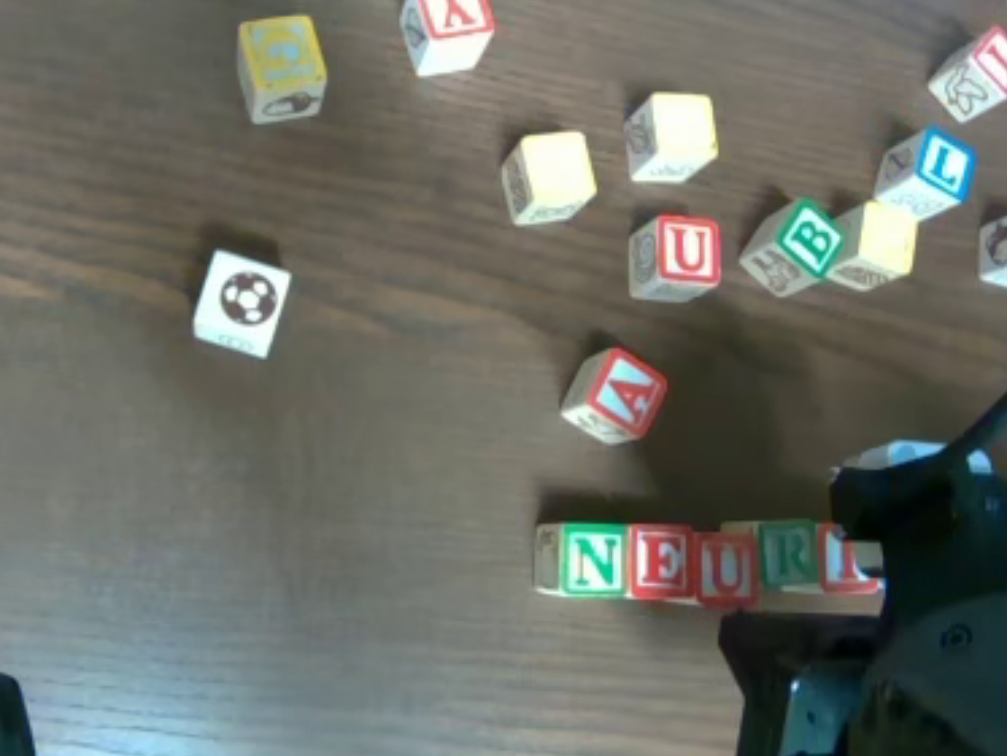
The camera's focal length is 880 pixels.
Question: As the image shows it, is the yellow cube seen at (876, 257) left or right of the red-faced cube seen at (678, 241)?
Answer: right

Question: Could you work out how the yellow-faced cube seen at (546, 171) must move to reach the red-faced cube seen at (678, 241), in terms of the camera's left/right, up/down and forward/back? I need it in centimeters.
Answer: 6.0 to the right, 2.8 down and 1.2 forward

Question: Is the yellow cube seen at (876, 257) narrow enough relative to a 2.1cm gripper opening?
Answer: No

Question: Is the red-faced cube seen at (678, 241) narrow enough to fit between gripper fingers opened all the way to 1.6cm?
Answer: No

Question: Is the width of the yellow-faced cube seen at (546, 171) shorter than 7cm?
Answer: Yes

